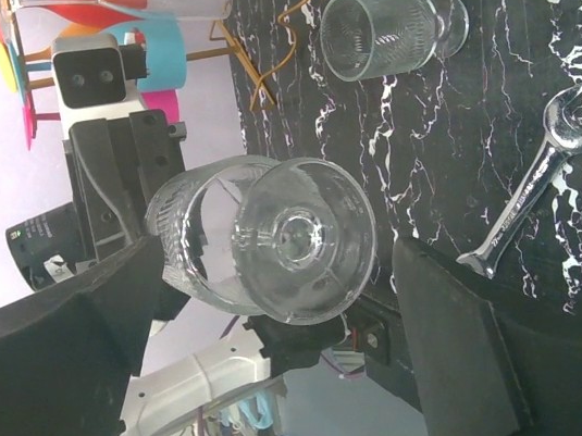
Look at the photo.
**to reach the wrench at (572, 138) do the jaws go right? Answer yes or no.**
yes

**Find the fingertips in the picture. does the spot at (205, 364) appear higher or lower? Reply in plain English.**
The spot at (205, 364) is lower in the picture.

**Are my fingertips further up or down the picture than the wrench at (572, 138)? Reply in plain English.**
The fingertips are further down in the picture.

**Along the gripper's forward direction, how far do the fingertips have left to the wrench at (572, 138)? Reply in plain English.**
The wrench at (572, 138) lies ahead of the gripper tips, along the gripper axis, by 161 mm.

